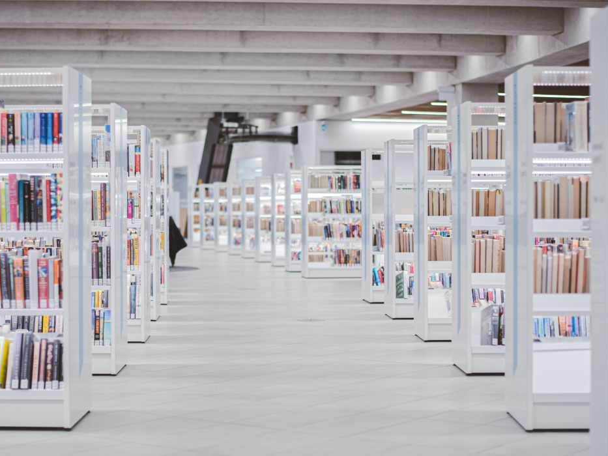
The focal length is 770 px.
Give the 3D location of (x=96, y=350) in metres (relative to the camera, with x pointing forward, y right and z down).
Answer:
(5.81, -1.60, 0.95)

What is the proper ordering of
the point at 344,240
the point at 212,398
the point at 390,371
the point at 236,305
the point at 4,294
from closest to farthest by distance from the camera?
the point at 4,294
the point at 212,398
the point at 390,371
the point at 236,305
the point at 344,240

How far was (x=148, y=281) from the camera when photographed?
24.6ft

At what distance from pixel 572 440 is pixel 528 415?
0.84 ft

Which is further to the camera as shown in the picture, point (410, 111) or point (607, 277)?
point (410, 111)

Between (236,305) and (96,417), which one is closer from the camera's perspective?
(96,417)

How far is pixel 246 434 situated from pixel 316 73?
10.5 metres

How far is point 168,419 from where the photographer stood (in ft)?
15.0

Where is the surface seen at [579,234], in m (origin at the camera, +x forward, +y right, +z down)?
(4.62, 1.62, 0.04)

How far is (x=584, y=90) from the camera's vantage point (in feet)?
50.7

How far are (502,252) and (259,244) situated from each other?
12806mm

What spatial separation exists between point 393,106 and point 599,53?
41.1 ft

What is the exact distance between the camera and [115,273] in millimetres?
5648

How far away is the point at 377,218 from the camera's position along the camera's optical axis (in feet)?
37.3

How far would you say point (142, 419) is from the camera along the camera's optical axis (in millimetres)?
4580

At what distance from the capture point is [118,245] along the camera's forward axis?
5.89 metres

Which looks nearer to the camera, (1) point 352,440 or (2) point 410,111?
(1) point 352,440

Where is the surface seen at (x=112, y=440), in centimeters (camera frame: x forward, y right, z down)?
(414, -105, 116)

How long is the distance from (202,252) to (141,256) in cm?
1534

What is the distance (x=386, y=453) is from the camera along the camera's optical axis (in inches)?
157

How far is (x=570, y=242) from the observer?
6.58 m

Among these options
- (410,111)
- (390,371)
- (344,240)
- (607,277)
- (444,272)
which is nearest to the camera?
(607,277)

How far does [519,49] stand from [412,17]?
2.17 meters
